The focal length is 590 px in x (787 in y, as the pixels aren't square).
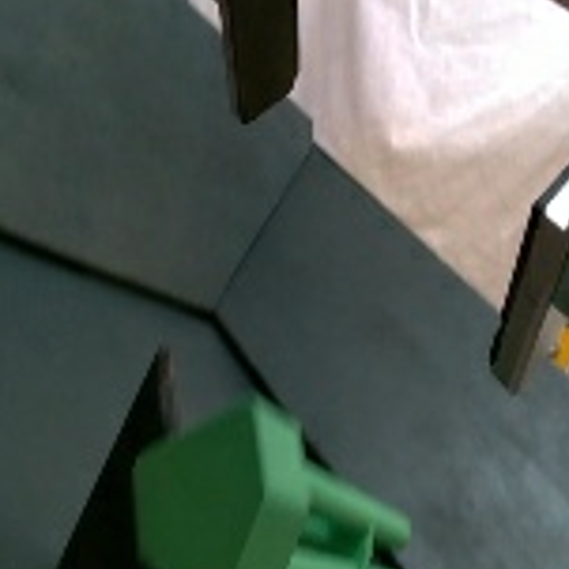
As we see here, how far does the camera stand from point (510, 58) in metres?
0.638

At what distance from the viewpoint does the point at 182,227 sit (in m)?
0.498

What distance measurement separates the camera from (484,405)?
44.4 cm

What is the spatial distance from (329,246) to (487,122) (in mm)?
221

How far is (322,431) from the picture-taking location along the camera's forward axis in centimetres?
43.8

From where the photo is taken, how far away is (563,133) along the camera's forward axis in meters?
0.583

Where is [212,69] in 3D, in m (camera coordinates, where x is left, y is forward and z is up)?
(0.063, 0.549, 0.145)

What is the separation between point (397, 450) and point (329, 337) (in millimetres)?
100

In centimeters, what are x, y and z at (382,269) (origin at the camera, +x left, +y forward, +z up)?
(-9.1, 54.0, 1.0)

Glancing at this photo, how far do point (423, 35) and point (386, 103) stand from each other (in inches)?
3.04

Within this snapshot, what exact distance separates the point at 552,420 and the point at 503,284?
0.189 meters

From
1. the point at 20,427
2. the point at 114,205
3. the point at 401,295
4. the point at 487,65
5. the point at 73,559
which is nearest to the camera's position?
the point at 73,559

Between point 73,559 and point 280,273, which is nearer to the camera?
point 73,559

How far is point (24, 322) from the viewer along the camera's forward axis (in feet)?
1.095

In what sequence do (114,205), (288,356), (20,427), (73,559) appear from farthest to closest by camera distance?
1. (288,356)
2. (114,205)
3. (20,427)
4. (73,559)

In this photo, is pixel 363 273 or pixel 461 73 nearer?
pixel 363 273

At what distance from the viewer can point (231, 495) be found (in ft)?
0.490

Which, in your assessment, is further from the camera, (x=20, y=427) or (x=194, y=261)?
(x=194, y=261)

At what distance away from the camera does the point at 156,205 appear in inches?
18.84

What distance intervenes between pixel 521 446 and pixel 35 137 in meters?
0.376

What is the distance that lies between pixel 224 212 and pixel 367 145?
0.245 metres

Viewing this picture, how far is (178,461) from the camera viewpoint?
0.160 meters

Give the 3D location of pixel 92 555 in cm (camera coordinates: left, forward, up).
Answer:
(6.7, 21.0, -7.2)
